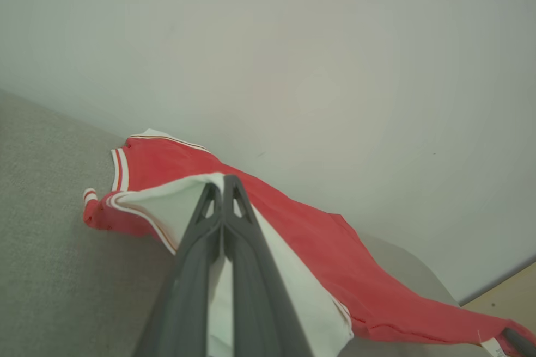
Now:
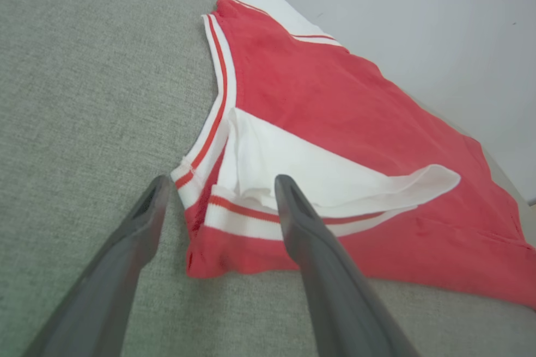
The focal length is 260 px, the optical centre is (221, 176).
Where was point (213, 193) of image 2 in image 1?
moved
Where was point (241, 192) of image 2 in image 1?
moved
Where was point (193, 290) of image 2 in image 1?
moved
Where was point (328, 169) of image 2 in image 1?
out of view
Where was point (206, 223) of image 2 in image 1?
moved
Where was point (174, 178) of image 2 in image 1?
moved
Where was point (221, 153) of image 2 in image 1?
moved
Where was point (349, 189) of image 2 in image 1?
out of view
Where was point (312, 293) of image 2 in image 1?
on the gripper
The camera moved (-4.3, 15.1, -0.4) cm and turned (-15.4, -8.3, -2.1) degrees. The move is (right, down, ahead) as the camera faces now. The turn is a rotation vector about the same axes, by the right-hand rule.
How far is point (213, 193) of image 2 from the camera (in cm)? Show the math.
Same point in image 1: it moved, so can't triangulate
Depth ≈ 11.4 cm
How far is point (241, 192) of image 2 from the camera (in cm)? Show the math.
Same point in image 1: it moved, so can't triangulate
Depth ≈ 12.2 cm
